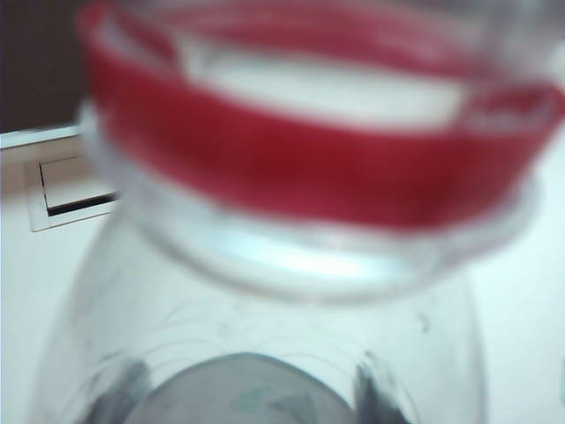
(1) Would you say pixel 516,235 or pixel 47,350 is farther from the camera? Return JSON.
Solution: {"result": "pixel 516,235"}
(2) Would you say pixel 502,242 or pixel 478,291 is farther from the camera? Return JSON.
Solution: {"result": "pixel 502,242"}
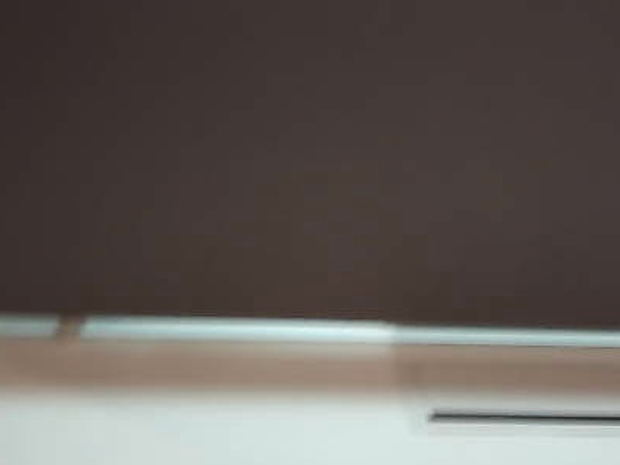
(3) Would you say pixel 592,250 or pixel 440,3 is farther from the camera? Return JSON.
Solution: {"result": "pixel 592,250"}
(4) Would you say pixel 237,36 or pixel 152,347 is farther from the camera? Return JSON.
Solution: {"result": "pixel 152,347"}
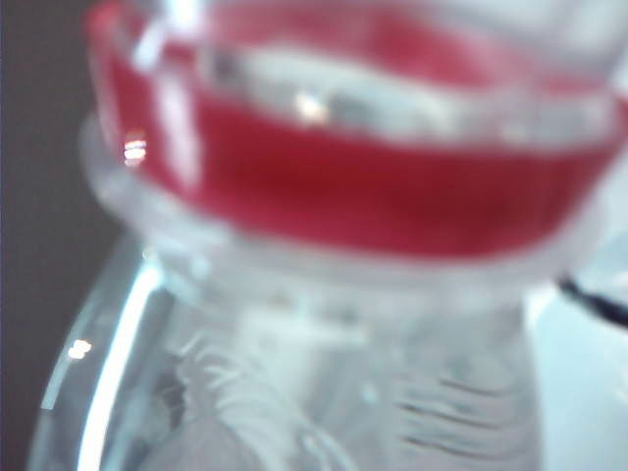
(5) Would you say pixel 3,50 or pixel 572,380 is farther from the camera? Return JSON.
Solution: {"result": "pixel 3,50"}
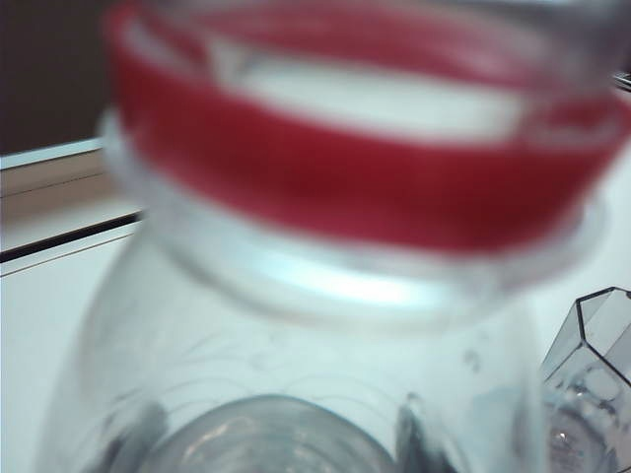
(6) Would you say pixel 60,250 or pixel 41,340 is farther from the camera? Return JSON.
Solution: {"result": "pixel 60,250"}
